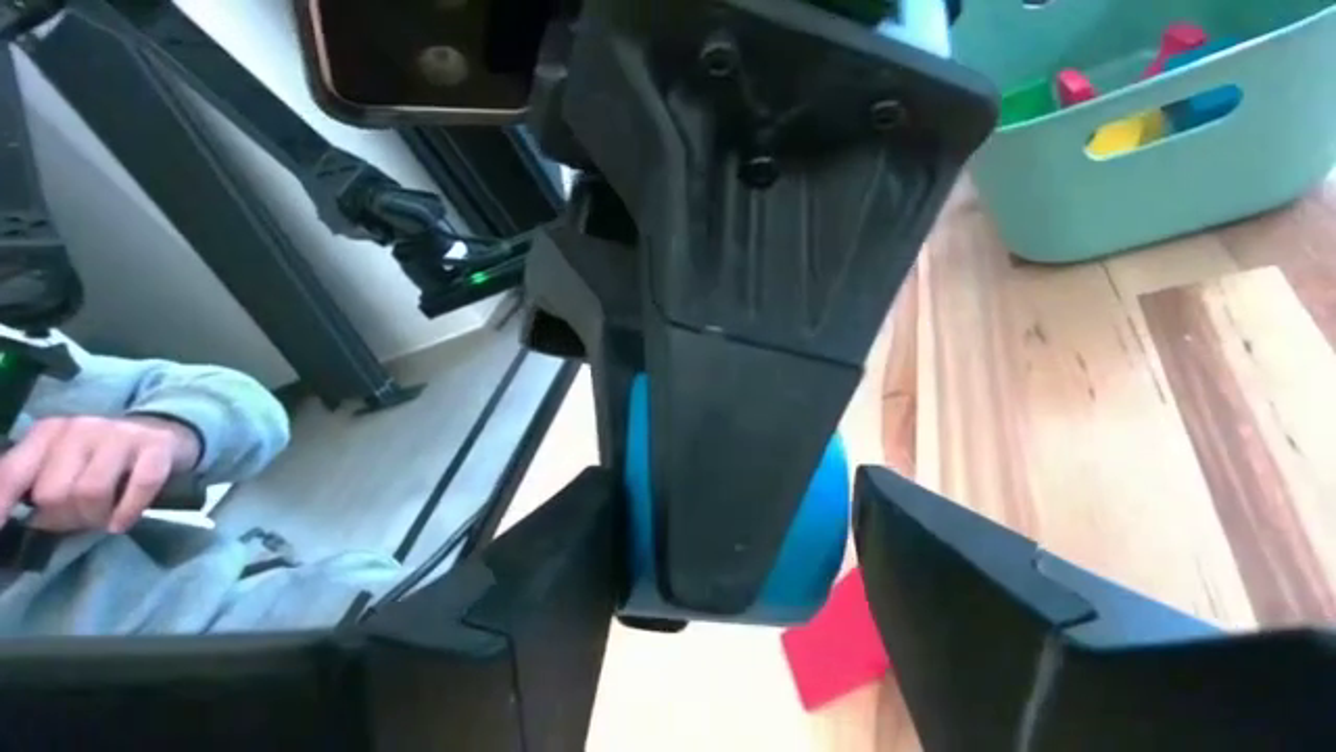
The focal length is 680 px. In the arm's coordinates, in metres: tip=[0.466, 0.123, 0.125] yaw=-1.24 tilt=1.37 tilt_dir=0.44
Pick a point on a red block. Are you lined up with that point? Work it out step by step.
Red block: at (831, 646)
Spot straight below the gripper: (747, 493)
Offset right in the picture ≈ -0.022 m (measured in the arm's xy plane; from this camera angle, the point appears right of the landing spot)
Offset up in the picture ≈ 0.056 m (measured in the arm's xy plane; from this camera angle, the point appears below the landing spot)
Picture right, in the arm's axes = (cos(yaw), sin(yaw)) = (cos(-1.24), sin(-1.24)) = (0.325, -0.946)
Picture up, in the arm's axes = (-sin(yaw), cos(yaw)) = (0.946, 0.325)
Move = offset right · picture right + offset up · picture up = -0.022 · (0.325, -0.946) + 0.056 · (0.946, 0.325) = (0.046, 0.039) m
Goal = tip + move = (0.466, 0.123) + (0.046, 0.039) = (0.512, 0.162) m
Distance to move = √(0.046² + 0.039²) = 0.060 m
Lined up (within 0.02 m)? 0.060 ≥ 0.02, so no
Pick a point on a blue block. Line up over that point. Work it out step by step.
Blue block: at (1203, 107)
Spot straight below the gripper: (747, 493)
Offset right in the picture ≈ 0.178 m
Offset up in the picture ≈ 0.194 m
Picture right, in the arm's axes = (cos(yaw), sin(yaw)) = (cos(-1.24), sin(-1.24)) = (0.325, -0.946)
Picture up, in the arm's axes = (-sin(yaw), cos(yaw)) = (0.946, 0.325)
Move = offset right · picture right + offset up · picture up = 0.178 · (0.325, -0.946) + 0.194 · (0.946, 0.325) = (0.241, -0.105) m
Goal = tip + move = (0.466, 0.123) + (0.241, -0.105) = (0.707, 0.018) m
Distance to move = √(0.241² + (-0.105)²) = 0.263 m
Lined up before moving (within 0.02 m)? 0.263 ≥ 0.02, so no
